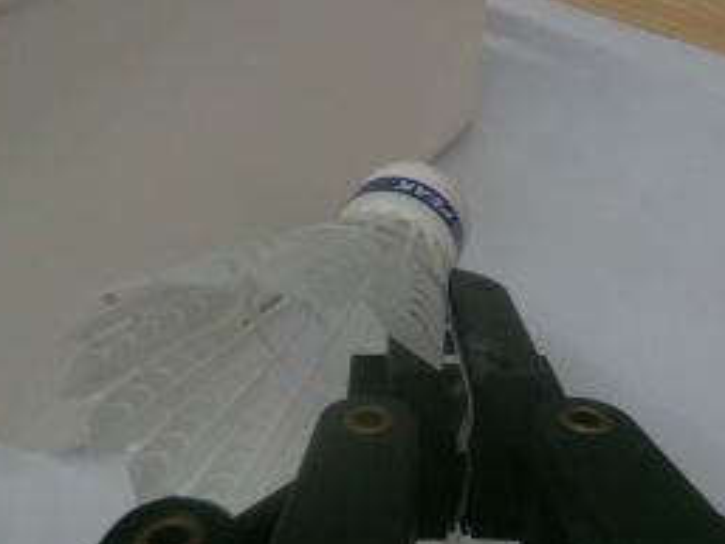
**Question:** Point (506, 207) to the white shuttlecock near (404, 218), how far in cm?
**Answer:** 16.2 centimetres

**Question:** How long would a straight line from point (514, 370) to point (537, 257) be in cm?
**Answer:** 17.6 centimetres

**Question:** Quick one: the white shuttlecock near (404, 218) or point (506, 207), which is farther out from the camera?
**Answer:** point (506, 207)

